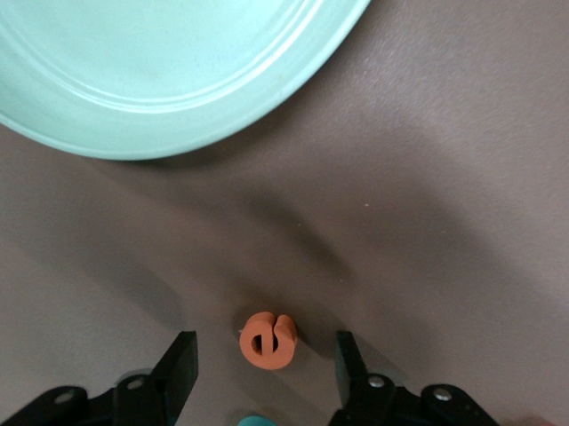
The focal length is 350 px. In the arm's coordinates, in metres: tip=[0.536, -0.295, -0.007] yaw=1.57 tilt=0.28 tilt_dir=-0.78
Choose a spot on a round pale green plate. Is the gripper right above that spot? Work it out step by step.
Round pale green plate: pixel (108, 79)
Where the gripper would land: (265, 346)
Error right in the picture ≈ -0.058 m
Error up in the picture ≈ 0.122 m
Picture right, in the arm's axes = (cos(yaw), sin(yaw)) = (cos(1.57), sin(1.57)) = (0.001, 1.000)
Picture up, in the arm's axes = (-sin(yaw), cos(yaw)) = (-1.000, 0.001)
Move = error right × picture right + error up × picture up = -0.058 × (0.001, 1.000) + 0.122 × (-1.000, 0.001) = (-0.122, -0.058) m
New position = tip + move = (0.536, -0.295) + (-0.122, -0.058) = (0.414, -0.353) m
Length of the move = √((-0.122)² + (-0.058)²) = 0.135 m
Lined up (within 0.02 m)? 0.135 ≥ 0.02, so no
